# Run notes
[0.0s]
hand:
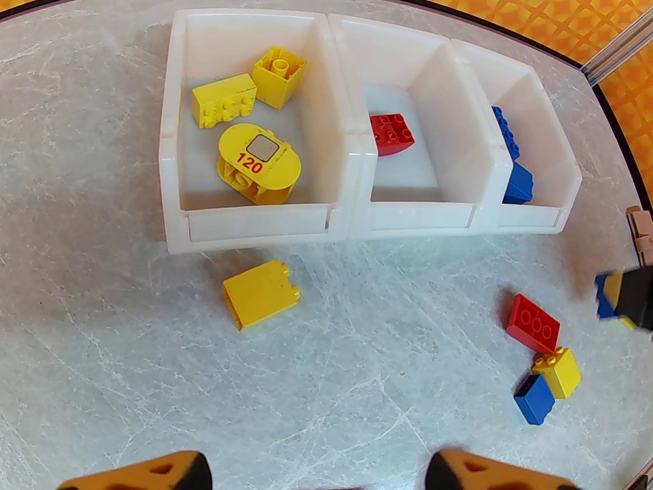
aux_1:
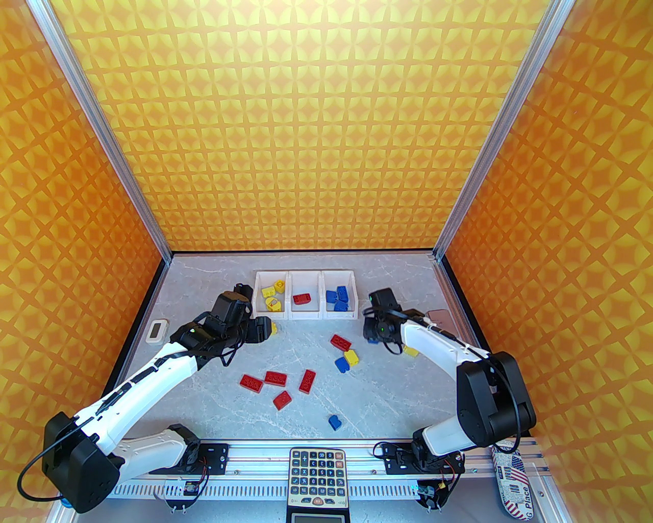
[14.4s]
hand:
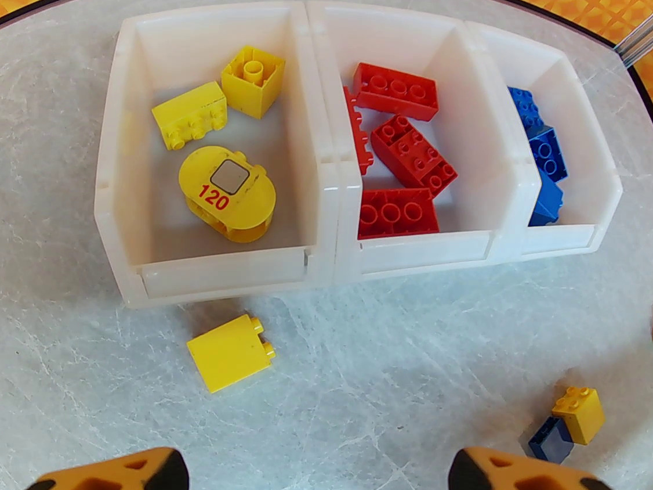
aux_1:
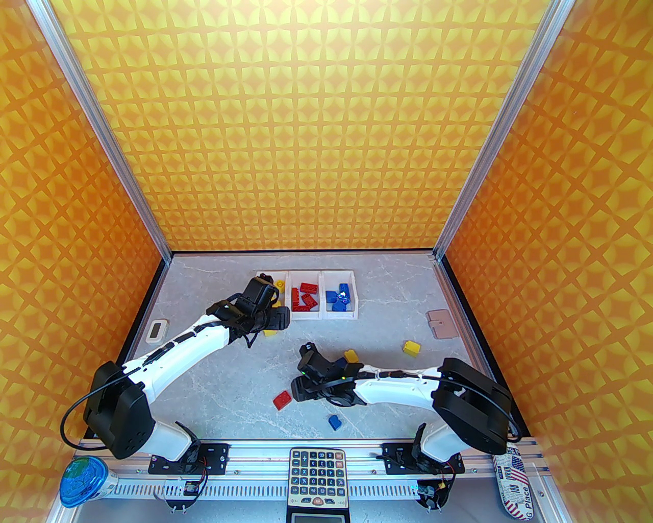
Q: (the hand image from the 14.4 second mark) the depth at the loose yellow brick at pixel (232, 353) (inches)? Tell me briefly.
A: 8.2 inches from the camera.
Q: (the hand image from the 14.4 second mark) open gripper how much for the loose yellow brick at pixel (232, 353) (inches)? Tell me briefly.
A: 1.6 inches, roughly.
